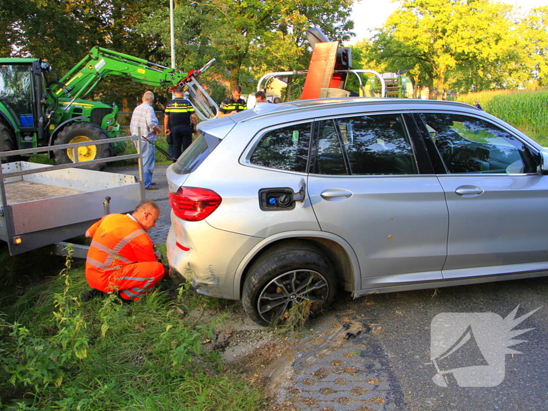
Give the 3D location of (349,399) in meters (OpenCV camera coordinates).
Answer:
(0.48, 1.22, 2.98)

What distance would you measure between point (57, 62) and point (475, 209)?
22681mm

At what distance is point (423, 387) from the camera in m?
3.13

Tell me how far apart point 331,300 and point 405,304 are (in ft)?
2.64

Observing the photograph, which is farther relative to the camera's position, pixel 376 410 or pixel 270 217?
pixel 270 217

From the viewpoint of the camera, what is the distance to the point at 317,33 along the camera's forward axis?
11285 mm

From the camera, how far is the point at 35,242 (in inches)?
180

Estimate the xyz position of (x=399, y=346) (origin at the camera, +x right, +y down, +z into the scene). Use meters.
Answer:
(0.96, 1.08, 3.64)

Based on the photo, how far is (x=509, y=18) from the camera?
52.0 meters

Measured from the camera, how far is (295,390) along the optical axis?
120 inches

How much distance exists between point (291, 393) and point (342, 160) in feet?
5.91

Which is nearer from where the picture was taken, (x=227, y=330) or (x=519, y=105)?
(x=227, y=330)

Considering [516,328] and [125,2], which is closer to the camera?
[516,328]

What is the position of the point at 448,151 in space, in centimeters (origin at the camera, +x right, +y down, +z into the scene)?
(149, -46, 407)

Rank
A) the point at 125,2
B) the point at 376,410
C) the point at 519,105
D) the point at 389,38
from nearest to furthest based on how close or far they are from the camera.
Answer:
the point at 376,410 → the point at 519,105 → the point at 125,2 → the point at 389,38

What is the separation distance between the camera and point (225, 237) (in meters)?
3.50

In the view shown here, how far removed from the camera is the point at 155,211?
14.1 feet

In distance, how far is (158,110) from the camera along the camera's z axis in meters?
31.0

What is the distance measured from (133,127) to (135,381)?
7.03m

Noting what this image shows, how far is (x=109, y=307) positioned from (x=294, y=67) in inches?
996

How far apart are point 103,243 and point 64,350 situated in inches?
55.8

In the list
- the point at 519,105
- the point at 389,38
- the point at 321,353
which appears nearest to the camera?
the point at 321,353

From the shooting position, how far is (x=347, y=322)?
3.97 metres
